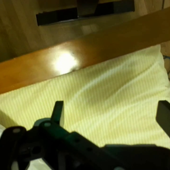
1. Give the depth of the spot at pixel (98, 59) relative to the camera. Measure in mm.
approx. 366 millimeters
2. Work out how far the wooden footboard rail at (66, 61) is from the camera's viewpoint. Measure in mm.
approx. 366 millimeters
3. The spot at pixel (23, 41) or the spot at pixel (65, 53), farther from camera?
the spot at pixel (23, 41)
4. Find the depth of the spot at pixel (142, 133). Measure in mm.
approx. 494 millimeters
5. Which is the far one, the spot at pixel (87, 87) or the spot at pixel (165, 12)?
the spot at pixel (87, 87)
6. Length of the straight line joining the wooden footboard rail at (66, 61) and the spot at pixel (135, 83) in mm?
approx. 196 millimeters
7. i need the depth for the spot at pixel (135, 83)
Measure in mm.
approx. 453 millimeters
